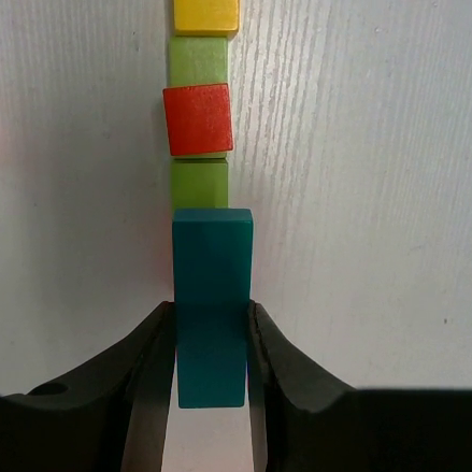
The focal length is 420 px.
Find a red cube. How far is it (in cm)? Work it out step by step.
Pixel: (198, 110)
Opposite edges: (195, 86), (202, 154)
Size in the image = sqrt((202 - 195)^2 + (154 - 86)^2) = 68 px
Real size ≈ 2.5 cm
Depth = focal length * real size / size in the image = 420 * 2.5 / 68 = 15.4 cm
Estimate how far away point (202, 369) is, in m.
0.15
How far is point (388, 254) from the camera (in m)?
0.23
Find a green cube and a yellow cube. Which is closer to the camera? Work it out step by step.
Green cube: at (200, 180), depth ≈ 18.1 cm
Yellow cube: at (198, 16), depth ≈ 16.0 cm
Comparison: 16.0 < 18.1
Closer to the camera: yellow cube
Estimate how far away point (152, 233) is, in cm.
21.4
